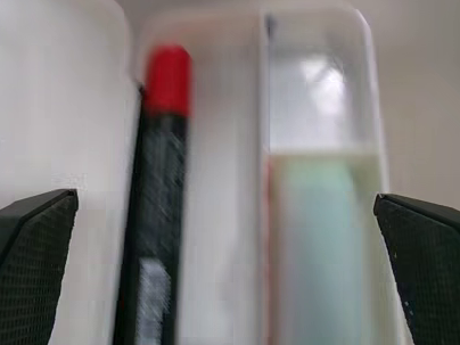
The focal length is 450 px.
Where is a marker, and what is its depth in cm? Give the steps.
Location: (155, 236)
Endpoints: (134, 221), (181, 223)
Apparent size = √((181 - 134)² + (223 - 221)²) = 47 px
Physical size ≈ 1.7 cm
Depth = focal length · physical size / apparent size = 450 · 1.7 / 47 = 16.3 cm
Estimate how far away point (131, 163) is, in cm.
16.9
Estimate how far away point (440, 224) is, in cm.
7.7
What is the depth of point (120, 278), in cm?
15.4
